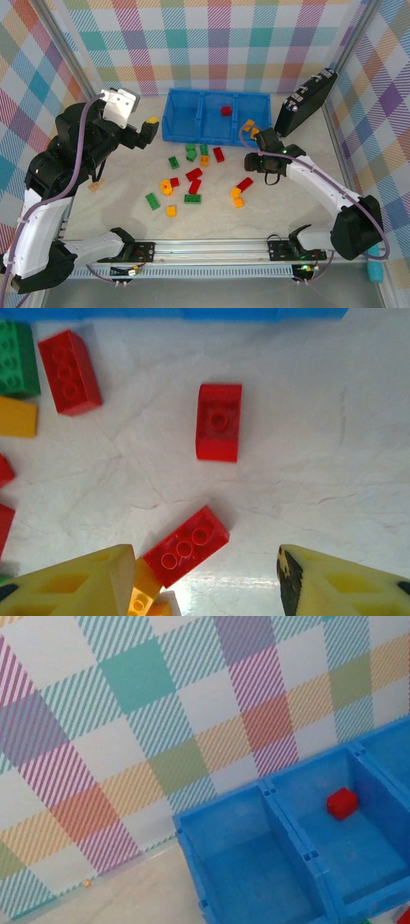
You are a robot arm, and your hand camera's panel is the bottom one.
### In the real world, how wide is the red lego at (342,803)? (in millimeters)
approximately 53 millimeters

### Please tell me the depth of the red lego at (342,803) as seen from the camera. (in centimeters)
approximately 68.1 centimeters

